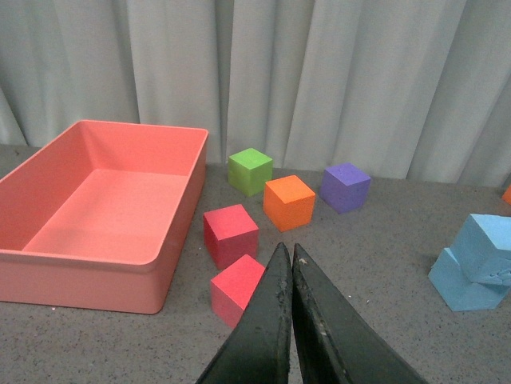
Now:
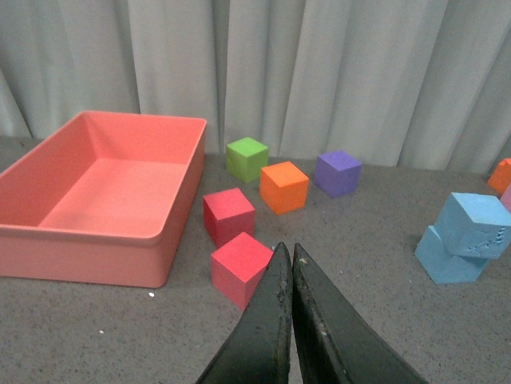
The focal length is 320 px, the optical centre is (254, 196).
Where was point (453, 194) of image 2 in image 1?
[472, 215]
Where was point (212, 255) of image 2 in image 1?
[213, 281]
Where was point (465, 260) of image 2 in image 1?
[486, 287]
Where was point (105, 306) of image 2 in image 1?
[96, 335]
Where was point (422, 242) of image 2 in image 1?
[437, 264]
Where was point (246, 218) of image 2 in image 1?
[249, 238]
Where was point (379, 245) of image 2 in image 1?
[390, 266]
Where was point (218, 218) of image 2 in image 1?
[219, 239]
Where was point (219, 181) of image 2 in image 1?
[220, 193]
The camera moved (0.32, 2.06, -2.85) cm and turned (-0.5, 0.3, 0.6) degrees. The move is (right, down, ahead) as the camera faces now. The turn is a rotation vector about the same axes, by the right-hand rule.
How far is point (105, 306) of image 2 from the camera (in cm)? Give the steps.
Match in image 1: (96, 335)
Lens distortion: small
Corrected for the turn = (96, 335) rotated by (0.5, -0.3, -0.6) degrees = (96, 334)
Disparity in y = 334 - 306 = 28 px
Pixels from centre = 334 - 196 = 138 px
Depth = (focal length * move down - pixels from centre * move ahead) / disparity = (320 * 2.06 - 138 * (-2.85)) / 28 = (659.2 - (-393.3)) / 28 = 1052.5 / 28 = 37.6 cm
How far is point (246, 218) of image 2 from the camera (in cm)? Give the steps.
Match in image 1: (249, 238)
Lens distortion: small
Corrected for the turn = (249, 238) rotated by (0.5, -0.3, -0.6) degrees = (248, 235)
Disparity in y = 235 - 218 = 17 px
Pixels from centre = 235 - 196 = 39 px
Depth = (focal length * move down - pixels from centre * move ahead) / disparity = (320 * 2.06 - 39 * (-2.85)) / 17 = (659.2 - (-111.15)) / 17 = 770.35 / 17 = 45.3 cm
